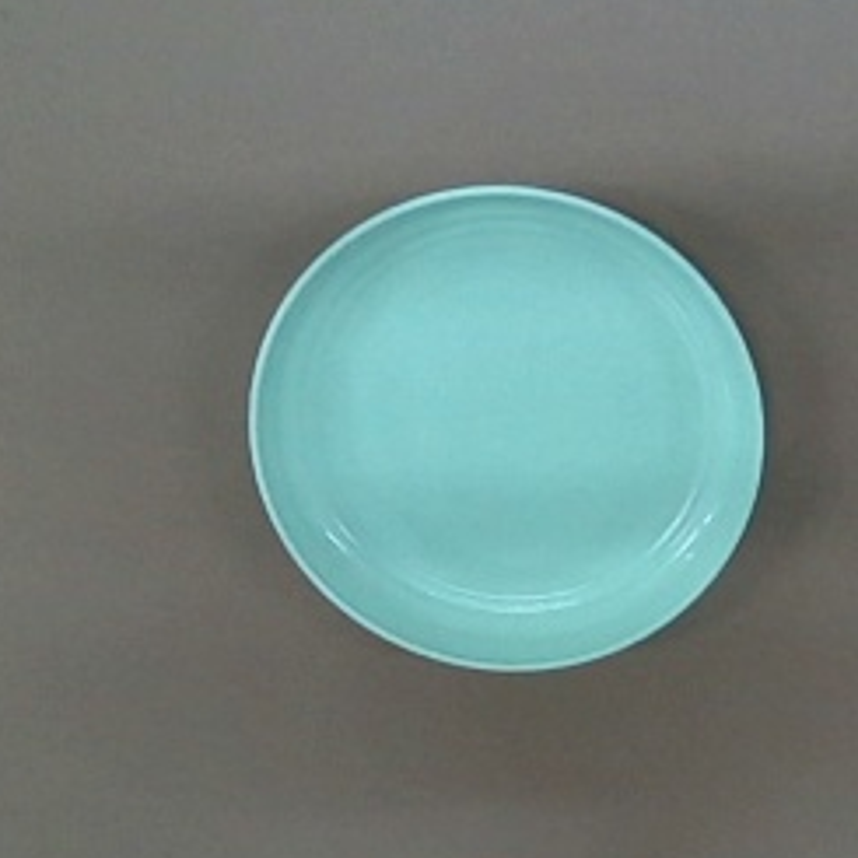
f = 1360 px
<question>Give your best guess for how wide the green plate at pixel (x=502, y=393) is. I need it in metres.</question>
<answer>Best guess: 0.196 metres.</answer>
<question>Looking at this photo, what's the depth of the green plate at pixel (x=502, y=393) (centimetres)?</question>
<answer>Maybe 53.9 centimetres.</answer>
